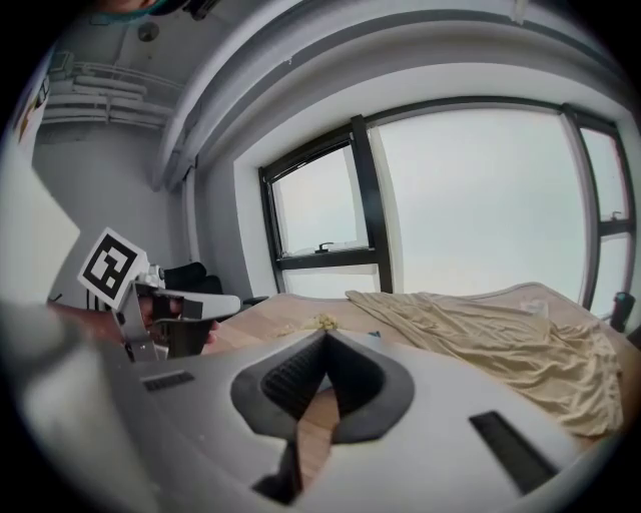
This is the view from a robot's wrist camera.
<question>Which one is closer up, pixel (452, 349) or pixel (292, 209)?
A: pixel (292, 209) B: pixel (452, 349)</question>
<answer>B</answer>
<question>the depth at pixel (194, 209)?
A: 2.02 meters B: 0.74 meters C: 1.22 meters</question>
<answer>C</answer>
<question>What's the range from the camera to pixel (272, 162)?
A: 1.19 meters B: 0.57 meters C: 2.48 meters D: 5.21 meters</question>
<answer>A</answer>
